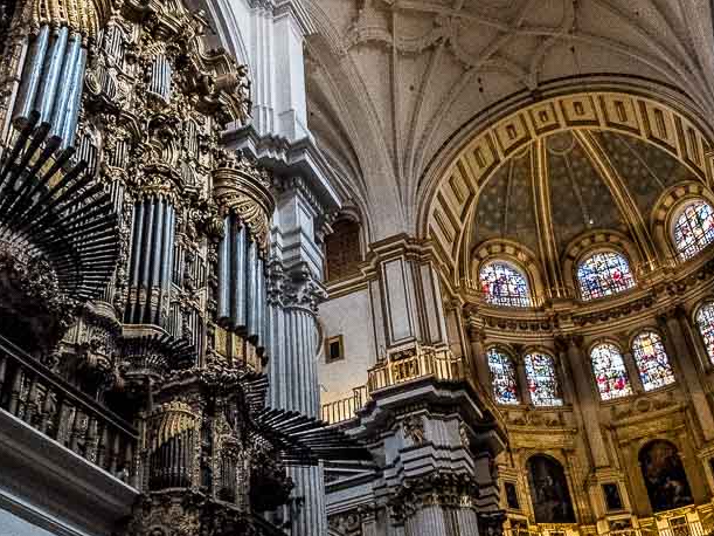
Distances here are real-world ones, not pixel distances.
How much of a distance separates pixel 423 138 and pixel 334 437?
15.7 m

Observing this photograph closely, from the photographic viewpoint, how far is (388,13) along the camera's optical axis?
22834 millimetres

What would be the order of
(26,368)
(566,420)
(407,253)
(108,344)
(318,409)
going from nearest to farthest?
(26,368) < (108,344) < (318,409) < (407,253) < (566,420)

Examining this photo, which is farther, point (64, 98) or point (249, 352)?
point (249, 352)

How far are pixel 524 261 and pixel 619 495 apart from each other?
8253 millimetres

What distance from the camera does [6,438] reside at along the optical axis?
5308 mm

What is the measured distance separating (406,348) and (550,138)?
11475mm

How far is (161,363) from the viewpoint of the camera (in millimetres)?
7196

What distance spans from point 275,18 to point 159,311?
8.99m

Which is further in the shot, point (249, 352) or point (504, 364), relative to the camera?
point (504, 364)

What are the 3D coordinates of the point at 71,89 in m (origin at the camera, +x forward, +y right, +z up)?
(7.40, -2.44, 1.53)

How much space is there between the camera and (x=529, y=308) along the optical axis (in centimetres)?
2794

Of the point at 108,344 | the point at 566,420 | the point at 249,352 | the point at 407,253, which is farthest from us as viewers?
the point at 566,420

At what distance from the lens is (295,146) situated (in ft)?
40.9

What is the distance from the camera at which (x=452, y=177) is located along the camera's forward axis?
25633 mm

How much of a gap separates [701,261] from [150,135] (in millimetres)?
20875

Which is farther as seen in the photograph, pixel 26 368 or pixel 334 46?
pixel 334 46

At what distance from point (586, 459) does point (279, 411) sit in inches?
736

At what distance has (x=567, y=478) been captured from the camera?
81.3ft

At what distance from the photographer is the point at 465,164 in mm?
26137

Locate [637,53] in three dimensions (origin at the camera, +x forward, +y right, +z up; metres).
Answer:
(23.41, 7.76, 5.94)

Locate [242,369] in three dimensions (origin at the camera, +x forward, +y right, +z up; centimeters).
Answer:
(827, -109, -96)

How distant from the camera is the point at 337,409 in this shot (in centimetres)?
2011
